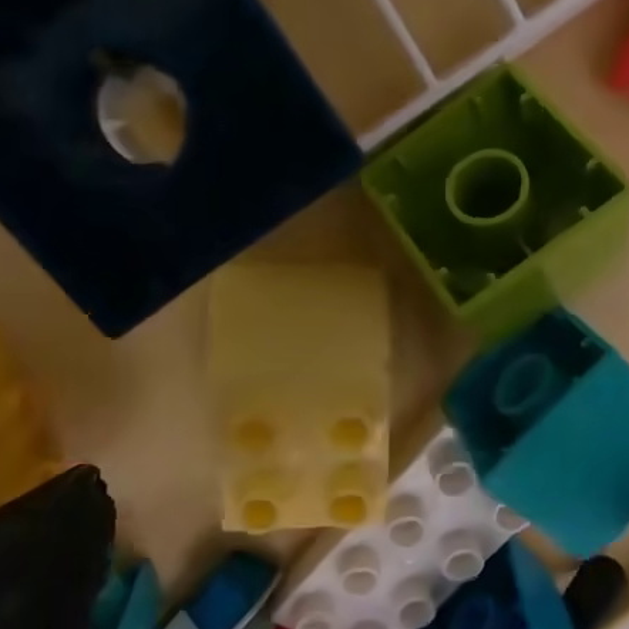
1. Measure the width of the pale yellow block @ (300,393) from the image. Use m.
~0.031 meters.
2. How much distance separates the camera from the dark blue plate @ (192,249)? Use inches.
~2.2 inches.
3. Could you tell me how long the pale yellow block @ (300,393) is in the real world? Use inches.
~1.9 inches.
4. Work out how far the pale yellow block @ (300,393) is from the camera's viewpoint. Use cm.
~9.8 centimeters.
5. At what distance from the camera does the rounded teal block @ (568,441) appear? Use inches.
~3.7 inches.
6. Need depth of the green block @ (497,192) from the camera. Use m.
~0.094 meters.
